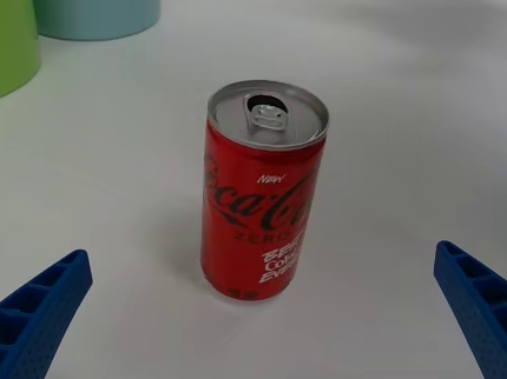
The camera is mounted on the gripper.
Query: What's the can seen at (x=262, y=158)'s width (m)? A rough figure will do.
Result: I'd say 0.05 metres.
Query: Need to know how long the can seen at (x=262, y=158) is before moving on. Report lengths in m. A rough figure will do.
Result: close to 0.11 metres
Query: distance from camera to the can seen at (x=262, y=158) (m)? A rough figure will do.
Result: Estimated at 0.18 metres.
